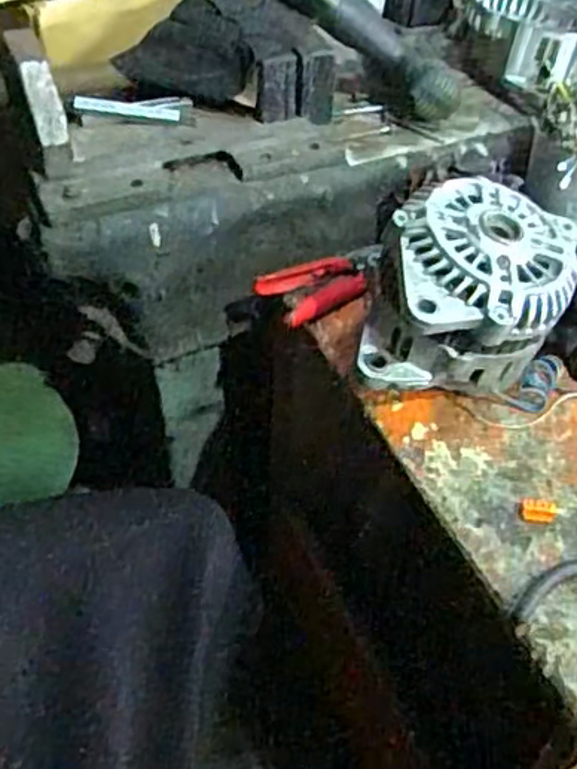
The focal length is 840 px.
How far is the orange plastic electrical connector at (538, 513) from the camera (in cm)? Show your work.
Endpoints: (518, 510), (558, 513)
Real size ≈ 2.7 cm
Size in the image = √((558 − 518)² + (513 − 510)²) = 40 px
Depth = focal length × real size / size in the image = 840 × 2.7 / 40 = 56.7 cm
